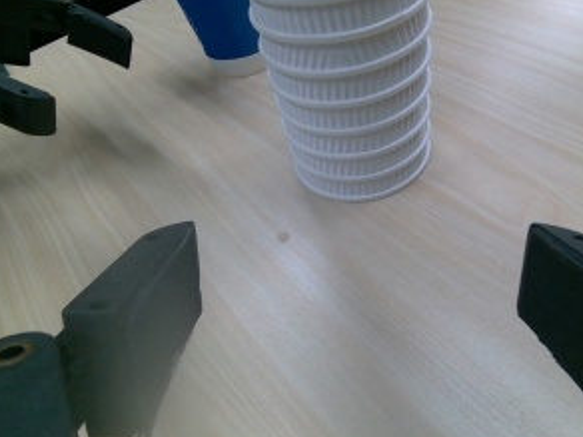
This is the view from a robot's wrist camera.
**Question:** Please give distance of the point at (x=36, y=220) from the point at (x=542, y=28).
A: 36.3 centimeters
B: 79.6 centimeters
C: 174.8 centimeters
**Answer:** A

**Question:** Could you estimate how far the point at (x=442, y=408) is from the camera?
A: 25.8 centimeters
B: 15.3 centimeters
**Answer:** B

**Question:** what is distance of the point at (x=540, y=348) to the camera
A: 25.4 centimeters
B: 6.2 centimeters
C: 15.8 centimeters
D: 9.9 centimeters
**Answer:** C

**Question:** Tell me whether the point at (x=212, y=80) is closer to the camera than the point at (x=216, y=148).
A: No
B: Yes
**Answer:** A

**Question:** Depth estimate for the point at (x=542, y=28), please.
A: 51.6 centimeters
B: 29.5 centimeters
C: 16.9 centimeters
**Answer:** B

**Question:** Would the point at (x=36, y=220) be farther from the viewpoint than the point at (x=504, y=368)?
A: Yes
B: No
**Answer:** A

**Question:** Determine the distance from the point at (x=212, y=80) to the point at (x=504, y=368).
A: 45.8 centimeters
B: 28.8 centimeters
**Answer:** B

